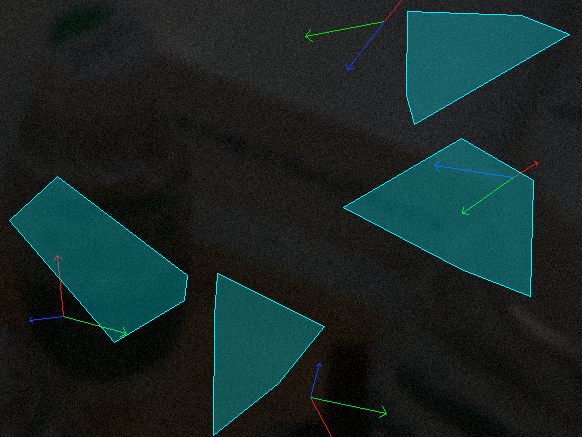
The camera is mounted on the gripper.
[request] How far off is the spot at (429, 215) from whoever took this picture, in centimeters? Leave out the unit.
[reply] 43.1
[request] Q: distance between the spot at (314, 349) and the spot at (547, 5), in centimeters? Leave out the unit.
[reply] 24.9
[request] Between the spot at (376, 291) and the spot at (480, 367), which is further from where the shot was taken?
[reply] spot at (376, 291)
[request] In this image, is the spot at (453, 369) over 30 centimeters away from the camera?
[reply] No
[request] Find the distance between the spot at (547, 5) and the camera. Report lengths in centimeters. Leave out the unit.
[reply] 55.9
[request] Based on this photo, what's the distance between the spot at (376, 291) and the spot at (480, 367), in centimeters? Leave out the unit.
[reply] 31.2
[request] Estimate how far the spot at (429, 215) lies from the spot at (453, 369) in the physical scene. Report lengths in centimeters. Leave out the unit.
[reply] 28.8
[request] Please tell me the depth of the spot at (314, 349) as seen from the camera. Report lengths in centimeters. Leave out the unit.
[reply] 43.2
